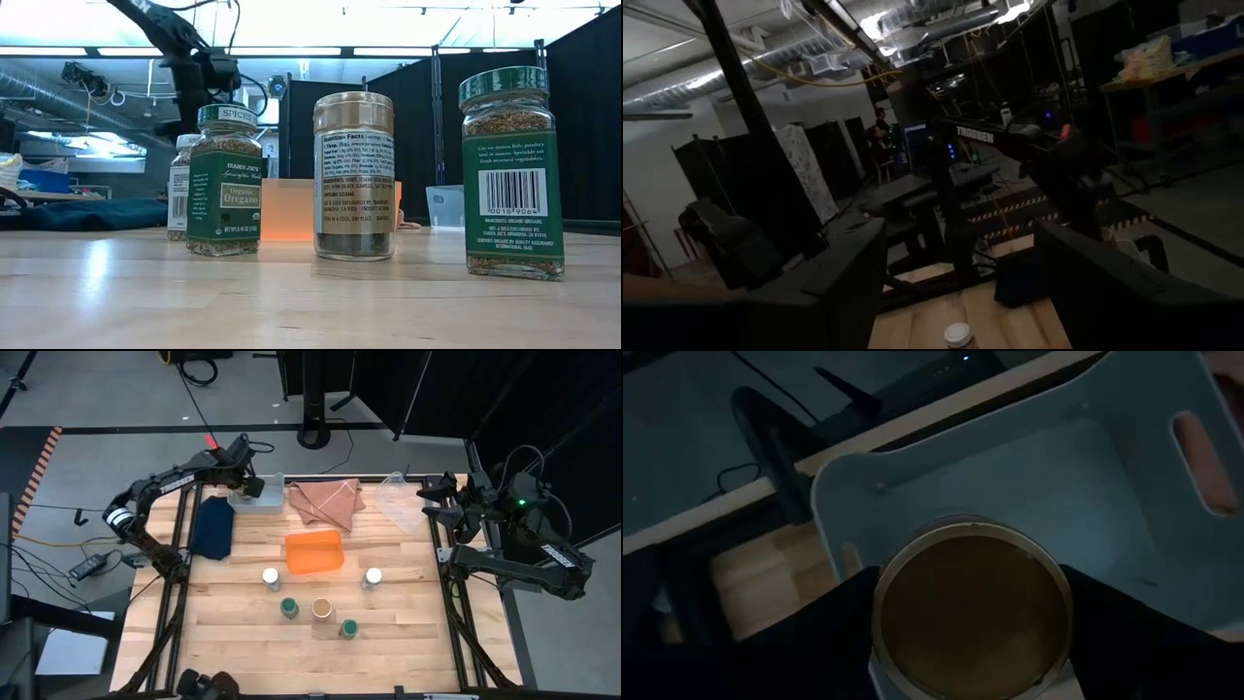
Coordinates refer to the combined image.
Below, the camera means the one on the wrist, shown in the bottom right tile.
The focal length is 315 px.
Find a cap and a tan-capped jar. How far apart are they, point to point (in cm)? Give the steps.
Cap: pixel (890, 641), depth ≈ 9.1 cm
Tan-capped jar: pixel (973, 608), depth ≈ 9.0 cm
Gap across the image ≈ 2.6 cm
Depth gap = 9.1 − 9.0 = 0.1 cm
Total distance = √(gap across the image² + depth gap²) = √(2.6² + 0.1²) = 2.6 cm
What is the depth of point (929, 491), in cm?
22.7
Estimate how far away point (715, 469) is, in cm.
110.3
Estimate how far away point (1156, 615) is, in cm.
7.0
